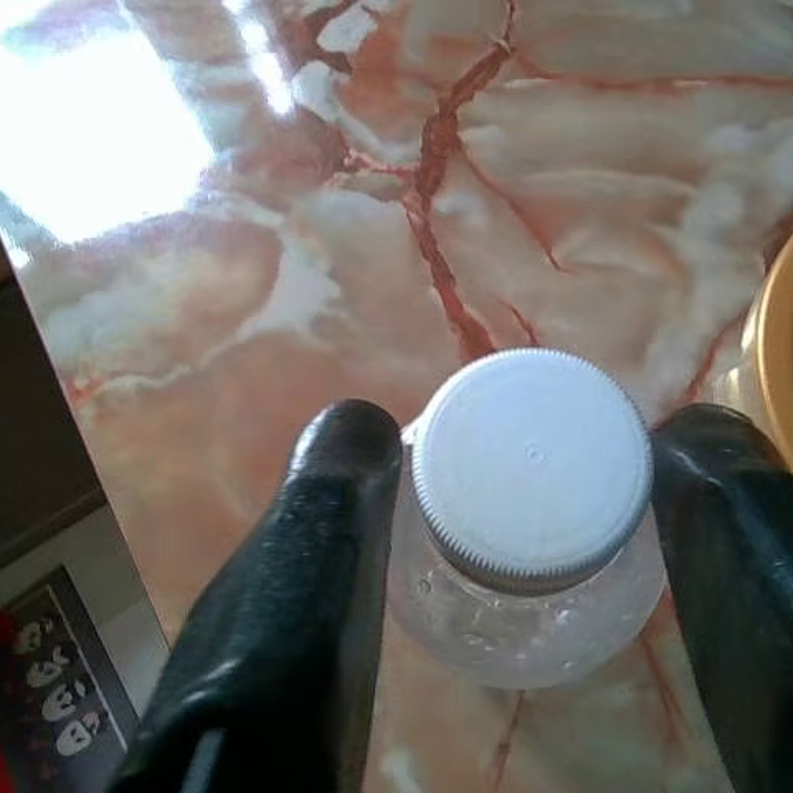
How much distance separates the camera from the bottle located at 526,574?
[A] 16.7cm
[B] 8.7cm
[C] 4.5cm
B
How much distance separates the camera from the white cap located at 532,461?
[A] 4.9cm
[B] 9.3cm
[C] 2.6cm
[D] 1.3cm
B
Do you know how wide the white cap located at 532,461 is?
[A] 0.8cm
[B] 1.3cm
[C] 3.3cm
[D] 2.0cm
C
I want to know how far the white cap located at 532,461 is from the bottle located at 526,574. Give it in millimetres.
15mm.
